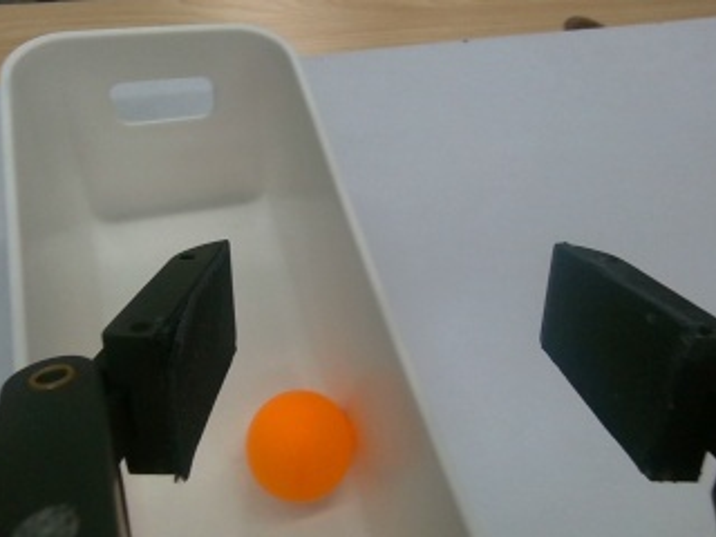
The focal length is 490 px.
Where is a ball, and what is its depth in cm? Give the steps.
Pixel: (300, 444)
Opposite edges: (268, 493), (332, 398)
Apparent size = sqrt((332 - 268)^2 + (493 - 398)^2) = 115 px
Actual size: about 4.2 cm
Depth = focal length * actual size / apparent size = 490 * 4.2 / 115 = 17.9 cm
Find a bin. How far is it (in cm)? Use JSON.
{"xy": [57, 146], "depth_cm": 19.1}
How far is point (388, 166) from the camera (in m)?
0.294
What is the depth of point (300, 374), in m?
0.223
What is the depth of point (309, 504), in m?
0.199
